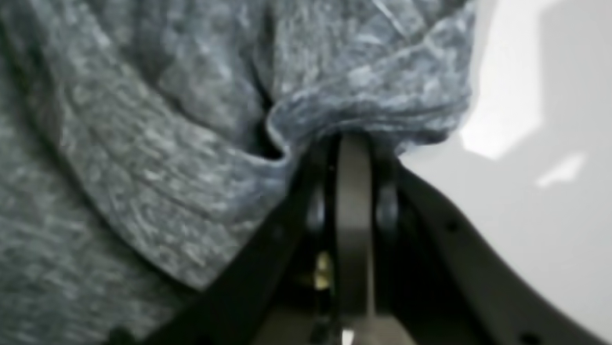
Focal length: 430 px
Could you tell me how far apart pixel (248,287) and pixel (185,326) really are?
~11 mm
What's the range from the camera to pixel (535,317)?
~57 mm
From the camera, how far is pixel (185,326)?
~64 mm
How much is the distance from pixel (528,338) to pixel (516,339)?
~3 mm
